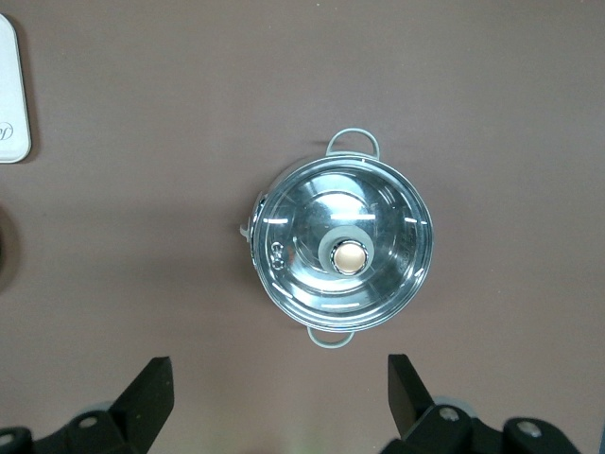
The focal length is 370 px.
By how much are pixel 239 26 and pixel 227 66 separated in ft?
0.207

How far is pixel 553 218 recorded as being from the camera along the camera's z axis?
63.0cm

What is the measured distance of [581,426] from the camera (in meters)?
0.704

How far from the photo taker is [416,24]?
1.861 feet

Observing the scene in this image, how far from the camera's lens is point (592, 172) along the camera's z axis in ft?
2.027

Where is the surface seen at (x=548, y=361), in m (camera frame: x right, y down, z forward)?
(0.456, 0.249, 0.678)

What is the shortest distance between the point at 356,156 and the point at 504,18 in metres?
0.354

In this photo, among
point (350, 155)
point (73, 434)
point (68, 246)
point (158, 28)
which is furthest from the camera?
point (68, 246)

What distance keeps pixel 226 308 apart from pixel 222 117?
0.321 meters

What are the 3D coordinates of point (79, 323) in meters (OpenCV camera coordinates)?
(-0.391, 0.164, 0.629)

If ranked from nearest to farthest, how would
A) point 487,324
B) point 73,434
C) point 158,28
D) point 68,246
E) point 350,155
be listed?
point 73,434 → point 350,155 → point 158,28 → point 68,246 → point 487,324

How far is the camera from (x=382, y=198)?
536mm

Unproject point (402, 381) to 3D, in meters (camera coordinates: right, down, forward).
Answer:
(0.033, 0.053, 0.125)

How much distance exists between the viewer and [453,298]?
25.53 inches

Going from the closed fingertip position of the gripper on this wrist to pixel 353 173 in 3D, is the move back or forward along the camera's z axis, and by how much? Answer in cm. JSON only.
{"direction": "forward", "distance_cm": 35.9}

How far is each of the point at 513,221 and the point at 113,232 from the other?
67.9cm

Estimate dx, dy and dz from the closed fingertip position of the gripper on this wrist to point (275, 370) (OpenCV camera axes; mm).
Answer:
(-42, 197, 496)

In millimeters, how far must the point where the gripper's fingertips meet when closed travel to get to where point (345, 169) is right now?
369

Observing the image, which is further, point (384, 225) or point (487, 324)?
point (487, 324)

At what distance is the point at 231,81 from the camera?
0.571 m

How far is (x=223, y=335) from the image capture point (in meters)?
0.644

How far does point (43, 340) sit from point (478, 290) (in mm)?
770

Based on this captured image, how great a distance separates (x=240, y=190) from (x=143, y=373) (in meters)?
0.480

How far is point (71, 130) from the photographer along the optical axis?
574 millimetres

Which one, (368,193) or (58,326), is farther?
(58,326)

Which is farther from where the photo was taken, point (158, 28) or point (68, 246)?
point (68, 246)

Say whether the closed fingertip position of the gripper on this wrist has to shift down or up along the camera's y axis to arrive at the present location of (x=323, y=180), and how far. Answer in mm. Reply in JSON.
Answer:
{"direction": "up", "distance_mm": 133}
